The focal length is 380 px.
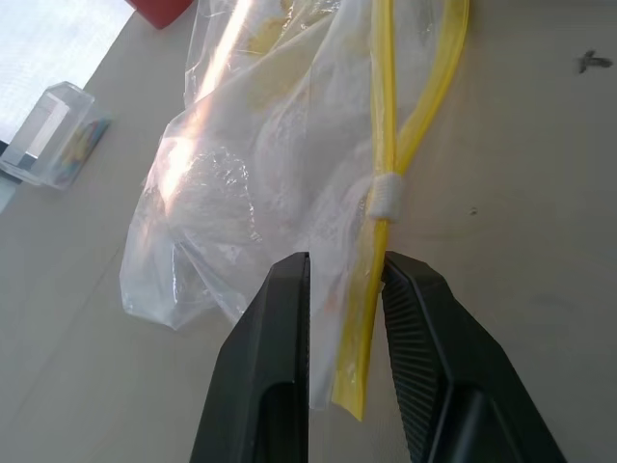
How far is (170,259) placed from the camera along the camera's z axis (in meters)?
0.180

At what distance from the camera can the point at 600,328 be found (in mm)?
79

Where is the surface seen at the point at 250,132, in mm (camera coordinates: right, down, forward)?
(-27, -47, 178)

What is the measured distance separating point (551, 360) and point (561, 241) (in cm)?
2.9

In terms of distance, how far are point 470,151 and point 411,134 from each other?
0.067ft

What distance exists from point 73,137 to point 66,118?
29 mm

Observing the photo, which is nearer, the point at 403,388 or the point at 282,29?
the point at 403,388

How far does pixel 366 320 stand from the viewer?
0.304ft

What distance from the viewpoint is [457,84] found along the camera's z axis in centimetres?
13.0

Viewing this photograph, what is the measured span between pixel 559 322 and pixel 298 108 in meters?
0.122

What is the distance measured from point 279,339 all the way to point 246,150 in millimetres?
126

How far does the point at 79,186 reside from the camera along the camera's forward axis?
376 mm

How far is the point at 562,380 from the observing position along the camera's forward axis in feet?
0.259

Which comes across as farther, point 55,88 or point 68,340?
point 55,88

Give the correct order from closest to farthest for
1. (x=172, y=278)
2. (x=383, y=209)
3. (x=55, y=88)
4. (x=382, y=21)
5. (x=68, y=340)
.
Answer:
(x=383, y=209)
(x=382, y=21)
(x=172, y=278)
(x=68, y=340)
(x=55, y=88)

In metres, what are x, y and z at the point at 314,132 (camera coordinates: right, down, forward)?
(0.002, -0.040, 0.150)

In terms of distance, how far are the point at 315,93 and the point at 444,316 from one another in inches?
4.57

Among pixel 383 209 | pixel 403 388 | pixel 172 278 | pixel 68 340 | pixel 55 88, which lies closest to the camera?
pixel 403 388

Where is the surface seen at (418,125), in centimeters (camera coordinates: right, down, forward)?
(3.6, -3.6, 12.7)

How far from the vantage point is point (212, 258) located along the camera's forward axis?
16.2 centimetres

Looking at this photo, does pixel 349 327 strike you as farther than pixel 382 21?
No

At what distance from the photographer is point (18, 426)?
244mm

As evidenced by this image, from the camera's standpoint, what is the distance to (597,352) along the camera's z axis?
0.256 feet
